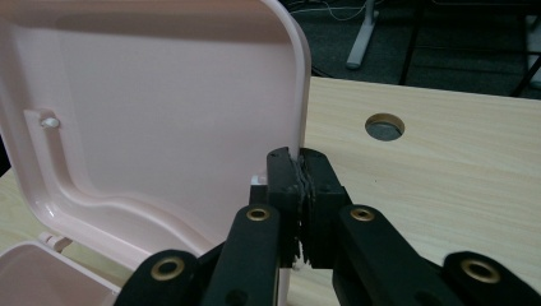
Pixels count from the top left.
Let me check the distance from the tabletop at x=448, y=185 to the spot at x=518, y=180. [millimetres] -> 69 mm
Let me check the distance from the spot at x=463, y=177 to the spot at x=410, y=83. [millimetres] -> 1077 mm
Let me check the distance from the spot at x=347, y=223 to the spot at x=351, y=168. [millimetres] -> 281 mm
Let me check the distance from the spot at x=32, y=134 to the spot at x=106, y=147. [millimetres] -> 60 mm
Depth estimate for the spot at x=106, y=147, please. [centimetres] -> 21.1 cm
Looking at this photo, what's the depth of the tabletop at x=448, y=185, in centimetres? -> 30.3 cm
